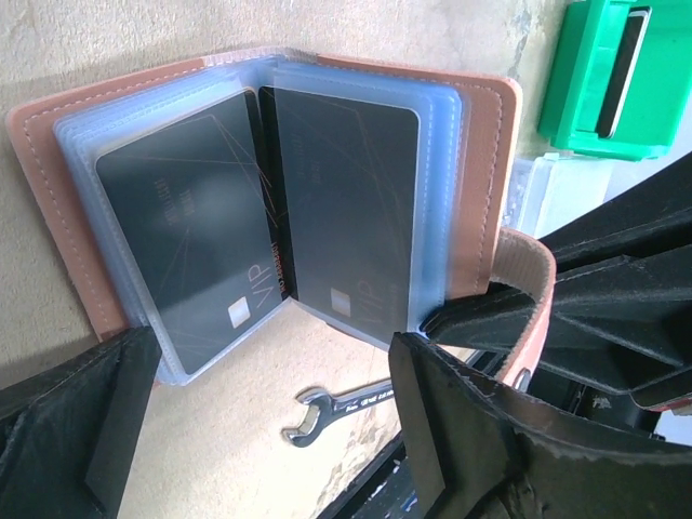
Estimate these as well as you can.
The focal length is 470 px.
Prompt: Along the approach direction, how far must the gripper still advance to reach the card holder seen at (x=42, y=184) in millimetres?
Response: 13

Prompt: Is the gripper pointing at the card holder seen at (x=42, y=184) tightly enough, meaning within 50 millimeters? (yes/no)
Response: no

